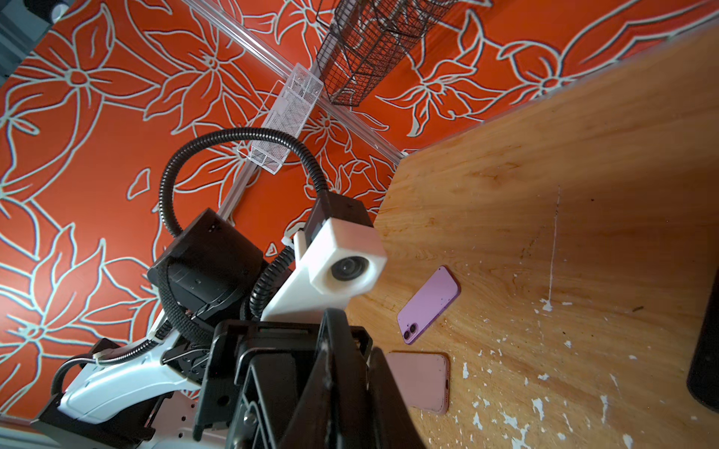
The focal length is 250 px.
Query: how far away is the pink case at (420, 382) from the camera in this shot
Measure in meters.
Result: 0.405m
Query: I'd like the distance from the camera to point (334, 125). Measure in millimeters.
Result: 868mm
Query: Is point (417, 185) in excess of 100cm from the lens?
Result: no
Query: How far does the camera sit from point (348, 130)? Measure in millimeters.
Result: 887mm
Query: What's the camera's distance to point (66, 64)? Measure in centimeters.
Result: 60.1cm
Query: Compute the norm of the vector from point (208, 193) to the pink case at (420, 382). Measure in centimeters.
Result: 67.2cm
